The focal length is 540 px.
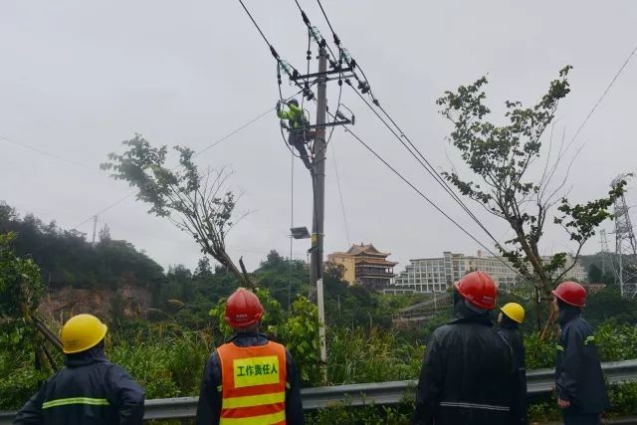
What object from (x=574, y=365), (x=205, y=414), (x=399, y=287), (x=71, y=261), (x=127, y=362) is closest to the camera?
(x=205, y=414)

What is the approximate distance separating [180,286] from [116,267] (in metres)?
11.8

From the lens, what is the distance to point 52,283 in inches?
1307

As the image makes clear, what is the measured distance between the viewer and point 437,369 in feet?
10.9

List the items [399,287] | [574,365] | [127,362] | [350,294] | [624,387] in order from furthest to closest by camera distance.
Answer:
1. [399,287]
2. [350,294]
3. [127,362]
4. [624,387]
5. [574,365]

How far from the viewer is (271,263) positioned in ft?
72.9

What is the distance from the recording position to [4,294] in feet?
21.4

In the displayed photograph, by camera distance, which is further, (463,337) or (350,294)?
(350,294)

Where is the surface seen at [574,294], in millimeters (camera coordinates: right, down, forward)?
(2226, 709, 4727)

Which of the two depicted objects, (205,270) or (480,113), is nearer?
(480,113)

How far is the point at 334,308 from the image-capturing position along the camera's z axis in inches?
456

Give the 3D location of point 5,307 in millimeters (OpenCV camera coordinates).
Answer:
(-3761, 1136, 6539)

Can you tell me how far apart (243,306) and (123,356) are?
5.16 metres

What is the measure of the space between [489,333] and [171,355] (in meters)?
5.32

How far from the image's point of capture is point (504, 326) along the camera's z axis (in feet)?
16.8

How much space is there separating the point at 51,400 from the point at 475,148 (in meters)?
7.54

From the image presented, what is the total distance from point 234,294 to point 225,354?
419 millimetres

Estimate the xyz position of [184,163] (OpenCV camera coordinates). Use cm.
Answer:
(-305, -111, 1239)

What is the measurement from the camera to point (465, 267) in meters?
20.6

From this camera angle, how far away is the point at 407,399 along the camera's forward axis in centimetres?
573

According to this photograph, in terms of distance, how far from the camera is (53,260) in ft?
112

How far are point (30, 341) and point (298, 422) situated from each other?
4.49 meters

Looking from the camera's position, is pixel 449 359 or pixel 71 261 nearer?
pixel 449 359
